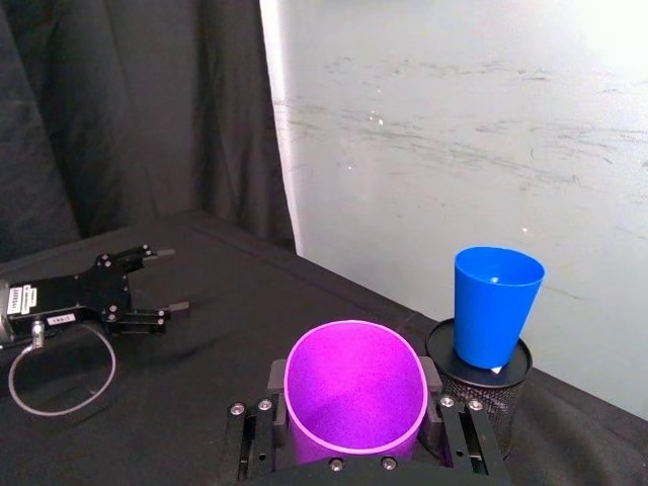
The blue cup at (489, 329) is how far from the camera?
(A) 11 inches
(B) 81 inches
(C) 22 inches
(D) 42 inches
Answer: (A) 11 inches
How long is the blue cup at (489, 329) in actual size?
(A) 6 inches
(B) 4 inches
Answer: (B) 4 inches
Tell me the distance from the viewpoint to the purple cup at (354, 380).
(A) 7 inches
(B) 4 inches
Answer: (A) 7 inches
